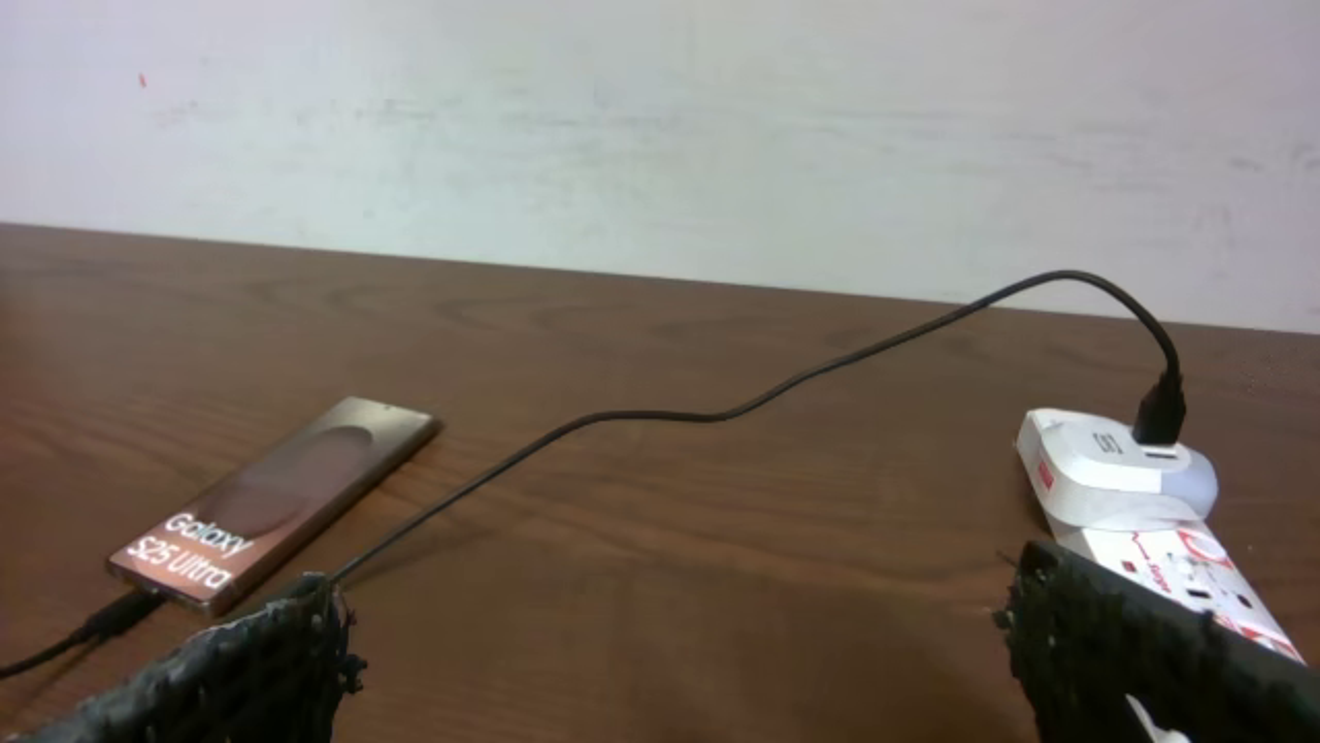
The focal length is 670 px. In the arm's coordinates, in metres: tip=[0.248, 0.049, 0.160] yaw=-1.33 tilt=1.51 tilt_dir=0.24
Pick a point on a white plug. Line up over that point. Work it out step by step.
White plug: pixel (1116, 486)
Spot straight below the gripper: below the picture
Gap right in the picture ≈ 0.208 m
Gap up in the picture ≈ 0.172 m
Picture right, in the arm's axes = (cos(yaw), sin(yaw)) = (cos(-1.33), sin(-1.33)) = (0.238, -0.971)
Picture up, in the arm's axes = (-sin(yaw), cos(yaw)) = (0.971, 0.238)
Move = gap right × picture right + gap up × picture up = 0.208 × (0.238, -0.971) + 0.172 × (0.971, 0.238) = (0.217, -0.161) m
Target = tip + move = (0.248, 0.049) + (0.217, -0.161) = (0.465, -0.112) m
Distance to move = √(0.217² + (-0.161)²) = 0.270 m
Lined up to begin with (within 0.02 m)? 0.270 ≥ 0.02, so no
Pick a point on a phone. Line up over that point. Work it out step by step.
Phone: pixel (213, 550)
Spot straight below the gripper: below the picture
Gap right in the picture ≈ -0.214 m
Gap up in the picture ≈ 0.172 m
Picture right, in the arm's axes = (cos(yaw), sin(yaw)) = (cos(-1.33), sin(-1.33)) = (0.238, -0.971)
Picture up, in the arm's axes = (-sin(yaw), cos(yaw)) = (0.971, 0.238)
Move = gap right × picture right + gap up × picture up = -0.214 × (0.238, -0.971) + 0.172 × (0.971, 0.238) = (0.116, 0.249) m
Target = tip + move = (0.248, 0.049) + (0.116, 0.249) = (0.364, 0.298) m
Distance to move = √(0.116² + 0.249²) = 0.275 m
Lined up to begin with (within 0.02 m)? 0.275 ≥ 0.02, so no
